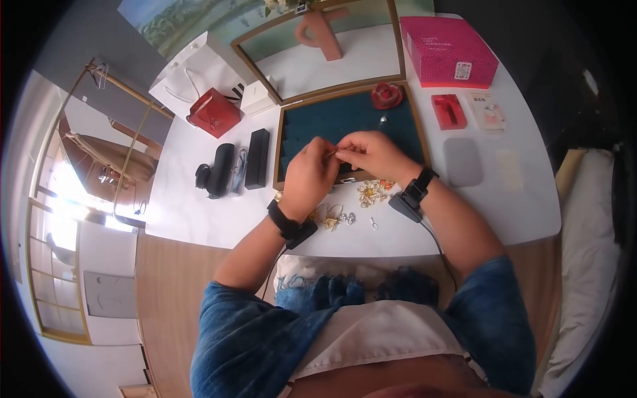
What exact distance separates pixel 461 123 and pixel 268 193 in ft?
1.62

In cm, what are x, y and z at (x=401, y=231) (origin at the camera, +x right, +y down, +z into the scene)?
(16.8, 6.6, 38.2)

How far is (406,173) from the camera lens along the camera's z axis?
317mm

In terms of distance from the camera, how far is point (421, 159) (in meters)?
0.36

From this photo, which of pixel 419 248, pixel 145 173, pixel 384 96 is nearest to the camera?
pixel 419 248

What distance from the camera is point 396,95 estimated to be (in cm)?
40.3

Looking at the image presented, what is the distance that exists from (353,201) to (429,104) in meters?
0.31

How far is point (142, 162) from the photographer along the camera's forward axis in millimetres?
820

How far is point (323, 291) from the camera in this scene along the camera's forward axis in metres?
0.40

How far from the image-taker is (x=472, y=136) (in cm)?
33.3

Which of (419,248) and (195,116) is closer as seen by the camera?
(419,248)

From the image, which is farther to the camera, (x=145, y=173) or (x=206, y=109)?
(x=145, y=173)

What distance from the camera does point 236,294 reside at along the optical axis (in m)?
0.29

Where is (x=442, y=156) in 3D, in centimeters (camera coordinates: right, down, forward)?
(26.5, -9.0, 36.8)

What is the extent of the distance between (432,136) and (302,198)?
319 mm

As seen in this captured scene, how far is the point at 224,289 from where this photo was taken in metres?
0.30

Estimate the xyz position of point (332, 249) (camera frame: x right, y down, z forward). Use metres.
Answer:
(0.030, 0.104, 0.410)

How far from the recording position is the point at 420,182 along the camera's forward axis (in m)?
0.30

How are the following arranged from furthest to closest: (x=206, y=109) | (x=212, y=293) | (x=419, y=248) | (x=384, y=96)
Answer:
(x=206, y=109) > (x=384, y=96) > (x=419, y=248) > (x=212, y=293)

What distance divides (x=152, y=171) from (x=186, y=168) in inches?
18.54

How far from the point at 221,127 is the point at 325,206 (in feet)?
1.57

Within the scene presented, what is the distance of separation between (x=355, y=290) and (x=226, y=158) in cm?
51.0

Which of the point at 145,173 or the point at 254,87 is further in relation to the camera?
the point at 145,173
